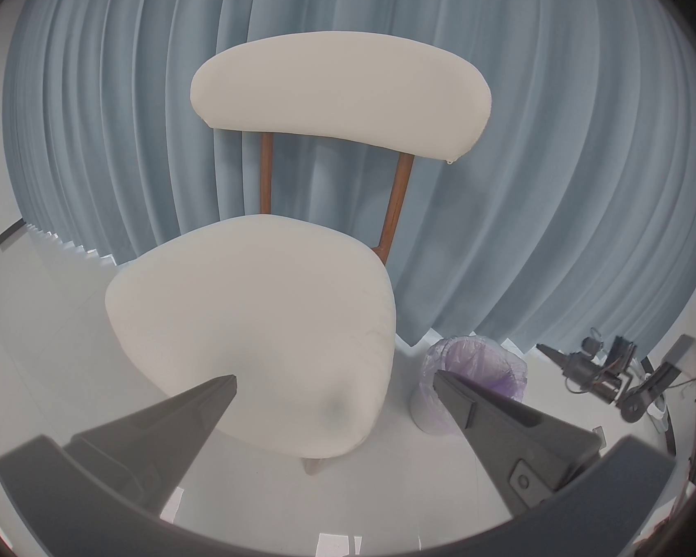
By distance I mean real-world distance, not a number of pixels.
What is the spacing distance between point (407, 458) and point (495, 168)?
29.22 inches

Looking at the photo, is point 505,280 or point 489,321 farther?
point 489,321

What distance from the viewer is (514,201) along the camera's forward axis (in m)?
0.46

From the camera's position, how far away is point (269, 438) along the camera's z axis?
14.2 centimetres

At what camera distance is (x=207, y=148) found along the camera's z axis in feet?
1.36

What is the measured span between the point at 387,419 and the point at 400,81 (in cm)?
75.1

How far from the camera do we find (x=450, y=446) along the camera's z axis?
1.643 feet

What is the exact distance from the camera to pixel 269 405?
160 millimetres

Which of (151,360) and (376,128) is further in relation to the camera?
(376,128)

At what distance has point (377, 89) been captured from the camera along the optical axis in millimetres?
234

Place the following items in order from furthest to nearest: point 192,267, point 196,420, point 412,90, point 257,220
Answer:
point 257,220, point 192,267, point 412,90, point 196,420

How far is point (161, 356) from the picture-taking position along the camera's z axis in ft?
0.53

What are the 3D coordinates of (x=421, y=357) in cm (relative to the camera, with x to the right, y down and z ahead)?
(26.8, 28.9, 73.4)

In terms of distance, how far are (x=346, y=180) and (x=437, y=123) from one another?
0.31 metres

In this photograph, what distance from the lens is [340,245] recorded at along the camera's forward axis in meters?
0.38

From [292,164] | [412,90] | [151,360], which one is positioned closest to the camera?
[151,360]

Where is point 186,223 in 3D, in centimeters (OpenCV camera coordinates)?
(-49.7, -16.9, 53.5)

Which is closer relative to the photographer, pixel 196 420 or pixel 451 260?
pixel 196 420

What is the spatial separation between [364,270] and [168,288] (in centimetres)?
28.5

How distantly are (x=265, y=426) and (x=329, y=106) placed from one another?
43.1cm

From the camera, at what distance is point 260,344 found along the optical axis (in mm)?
203

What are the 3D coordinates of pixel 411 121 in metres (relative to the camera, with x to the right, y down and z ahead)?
(0.094, -0.219, 0.251)

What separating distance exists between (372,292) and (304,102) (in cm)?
33.7
